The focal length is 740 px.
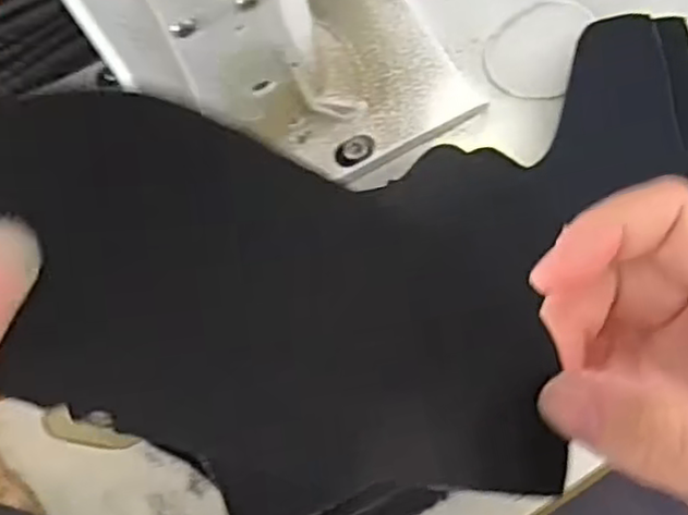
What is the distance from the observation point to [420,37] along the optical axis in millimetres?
341

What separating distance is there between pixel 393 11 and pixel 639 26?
113 mm

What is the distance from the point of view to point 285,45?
0.268m

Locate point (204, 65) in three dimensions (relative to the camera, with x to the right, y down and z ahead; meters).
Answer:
(-0.041, -0.061, 0.253)

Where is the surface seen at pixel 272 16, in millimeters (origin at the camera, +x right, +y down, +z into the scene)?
(-21, -79, 254)

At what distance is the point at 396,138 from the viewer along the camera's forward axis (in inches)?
12.90

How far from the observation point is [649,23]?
30.1 cm

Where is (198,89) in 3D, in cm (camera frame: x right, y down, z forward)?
(-4.4, -5.5, 25.8)

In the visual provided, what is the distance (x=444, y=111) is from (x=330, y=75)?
0.170 ft

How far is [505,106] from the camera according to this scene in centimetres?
33.1

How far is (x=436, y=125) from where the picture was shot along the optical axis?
1.084 feet

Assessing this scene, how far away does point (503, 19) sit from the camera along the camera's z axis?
348 mm

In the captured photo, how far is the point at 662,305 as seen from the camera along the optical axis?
0.600ft

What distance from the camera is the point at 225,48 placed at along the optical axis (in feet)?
0.829

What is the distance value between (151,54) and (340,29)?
0.413 ft
